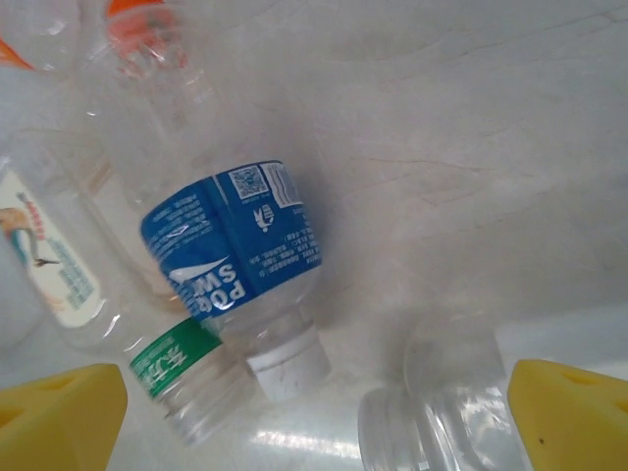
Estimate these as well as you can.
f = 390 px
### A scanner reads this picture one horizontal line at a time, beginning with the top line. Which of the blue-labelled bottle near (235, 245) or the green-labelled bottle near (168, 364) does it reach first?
the blue-labelled bottle

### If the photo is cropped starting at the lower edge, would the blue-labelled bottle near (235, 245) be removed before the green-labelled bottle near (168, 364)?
no

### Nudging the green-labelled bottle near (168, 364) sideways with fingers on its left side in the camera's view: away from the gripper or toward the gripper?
toward the gripper

